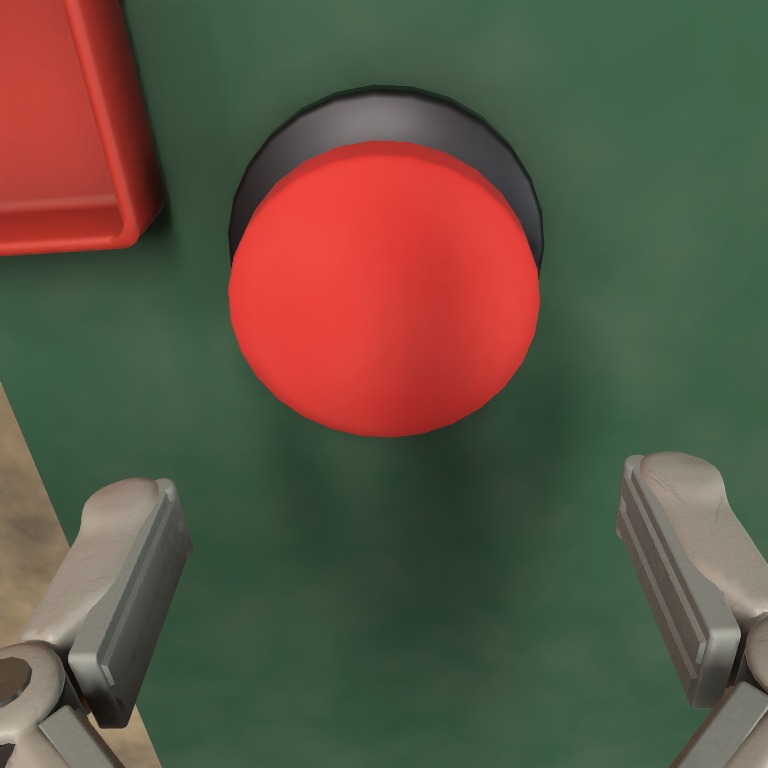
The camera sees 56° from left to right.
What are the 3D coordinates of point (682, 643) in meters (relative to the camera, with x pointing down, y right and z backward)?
(0.033, 0.038, -0.093)

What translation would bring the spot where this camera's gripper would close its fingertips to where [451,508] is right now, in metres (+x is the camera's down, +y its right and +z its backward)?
(0.027, 0.022, -0.148)

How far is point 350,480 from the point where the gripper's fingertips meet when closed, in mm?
143

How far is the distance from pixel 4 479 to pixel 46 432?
118.0 cm

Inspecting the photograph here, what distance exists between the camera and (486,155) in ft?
0.619

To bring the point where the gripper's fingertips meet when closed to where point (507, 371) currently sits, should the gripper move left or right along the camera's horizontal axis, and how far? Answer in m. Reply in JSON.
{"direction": "right", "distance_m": 0.029}

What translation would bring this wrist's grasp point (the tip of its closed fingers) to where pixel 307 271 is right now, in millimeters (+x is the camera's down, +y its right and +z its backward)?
(-44, -20, -48)

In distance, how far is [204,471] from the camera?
25.9cm

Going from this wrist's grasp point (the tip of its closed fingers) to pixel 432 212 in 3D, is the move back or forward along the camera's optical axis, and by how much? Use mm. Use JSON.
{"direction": "forward", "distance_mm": 40}

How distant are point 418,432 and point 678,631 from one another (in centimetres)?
10.6

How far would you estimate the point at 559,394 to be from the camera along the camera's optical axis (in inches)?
9.42

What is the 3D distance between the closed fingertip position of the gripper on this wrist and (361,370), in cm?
6.6

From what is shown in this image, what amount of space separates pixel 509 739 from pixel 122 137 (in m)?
0.308

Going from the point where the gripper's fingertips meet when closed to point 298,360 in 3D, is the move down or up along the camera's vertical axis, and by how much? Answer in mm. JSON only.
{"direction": "up", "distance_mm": 25}

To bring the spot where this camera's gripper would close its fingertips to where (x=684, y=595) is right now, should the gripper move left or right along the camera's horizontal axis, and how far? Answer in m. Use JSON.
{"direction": "right", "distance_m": 0.035}

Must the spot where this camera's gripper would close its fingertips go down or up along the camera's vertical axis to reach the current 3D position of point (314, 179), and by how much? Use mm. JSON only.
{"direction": "up", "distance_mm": 63}

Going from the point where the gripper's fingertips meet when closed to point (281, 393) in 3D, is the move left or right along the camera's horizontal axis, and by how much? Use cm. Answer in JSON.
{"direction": "left", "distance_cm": 2.9}

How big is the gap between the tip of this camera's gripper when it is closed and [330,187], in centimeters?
7.4

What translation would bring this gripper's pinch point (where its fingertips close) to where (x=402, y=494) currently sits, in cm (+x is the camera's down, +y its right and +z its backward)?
(2.1, 0.4, -14.5)

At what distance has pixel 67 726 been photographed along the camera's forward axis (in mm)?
80
